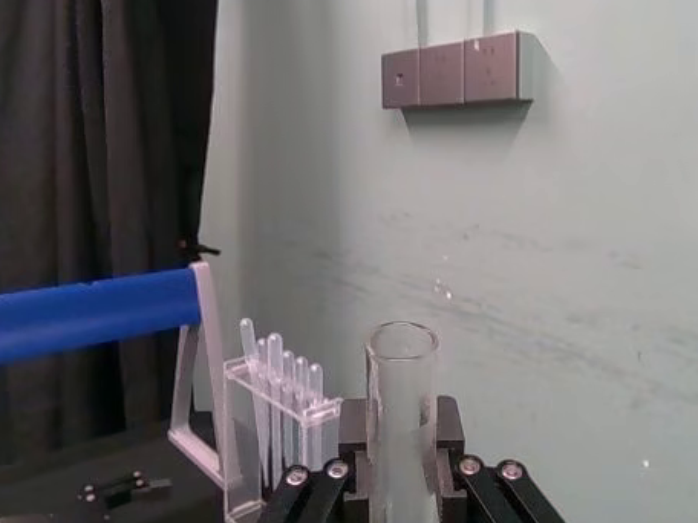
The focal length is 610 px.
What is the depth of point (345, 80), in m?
1.10
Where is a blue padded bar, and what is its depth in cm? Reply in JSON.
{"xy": [11, 326], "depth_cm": 61.6}
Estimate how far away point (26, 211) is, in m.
1.16
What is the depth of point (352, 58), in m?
1.08
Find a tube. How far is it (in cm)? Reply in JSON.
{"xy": [392, 487], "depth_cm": 14.6}
